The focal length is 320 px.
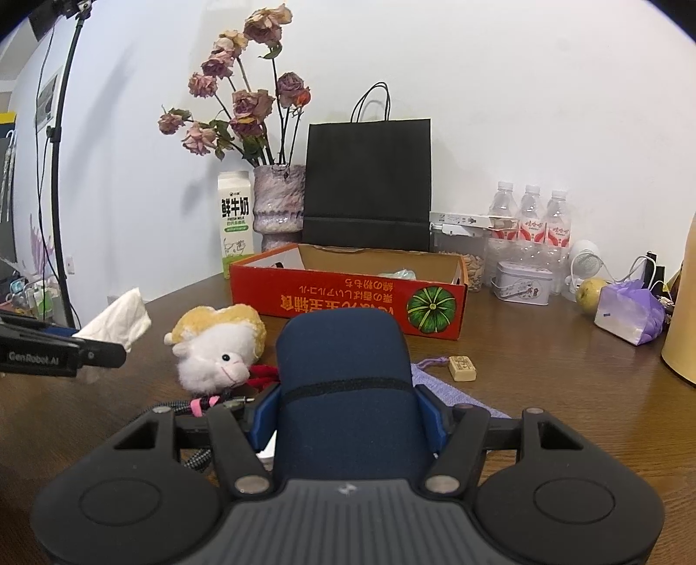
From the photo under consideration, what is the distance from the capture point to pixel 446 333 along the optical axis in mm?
376

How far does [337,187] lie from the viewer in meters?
0.60

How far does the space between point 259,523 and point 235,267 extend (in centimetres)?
43.2

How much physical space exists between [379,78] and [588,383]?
711 millimetres

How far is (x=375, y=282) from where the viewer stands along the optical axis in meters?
0.38

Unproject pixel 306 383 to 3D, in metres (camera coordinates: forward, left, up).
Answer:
(0.123, 0.017, -0.027)

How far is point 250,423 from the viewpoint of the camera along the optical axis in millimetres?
91

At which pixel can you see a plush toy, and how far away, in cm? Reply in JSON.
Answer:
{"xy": [217, 343], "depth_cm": 24.8}

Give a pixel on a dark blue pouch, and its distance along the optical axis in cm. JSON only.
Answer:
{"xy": [345, 391], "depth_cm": 11.8}

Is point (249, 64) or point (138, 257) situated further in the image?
point (138, 257)

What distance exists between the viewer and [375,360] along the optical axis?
13.0cm

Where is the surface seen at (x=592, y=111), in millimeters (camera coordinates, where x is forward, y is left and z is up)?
(459, -546, 452)

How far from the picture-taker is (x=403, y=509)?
0.05 m

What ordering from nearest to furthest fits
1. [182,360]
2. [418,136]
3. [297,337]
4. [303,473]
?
[303,473], [297,337], [182,360], [418,136]

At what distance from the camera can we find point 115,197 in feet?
3.00

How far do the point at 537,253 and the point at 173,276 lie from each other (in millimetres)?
1014

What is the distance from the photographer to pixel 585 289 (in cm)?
46.0

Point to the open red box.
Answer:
[348,299]

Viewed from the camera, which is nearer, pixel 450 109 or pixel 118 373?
pixel 118 373

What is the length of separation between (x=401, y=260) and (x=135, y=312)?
18.34 inches
